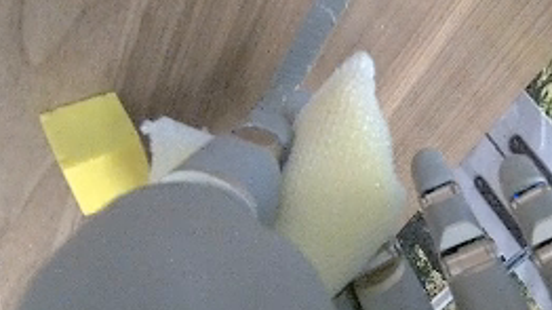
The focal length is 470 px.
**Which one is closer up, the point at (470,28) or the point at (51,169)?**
The point at (51,169)

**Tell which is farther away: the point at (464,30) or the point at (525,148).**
The point at (525,148)

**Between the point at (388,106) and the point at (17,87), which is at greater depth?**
The point at (388,106)

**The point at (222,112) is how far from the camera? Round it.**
About 22 cm

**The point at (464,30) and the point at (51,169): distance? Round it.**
About 22 cm

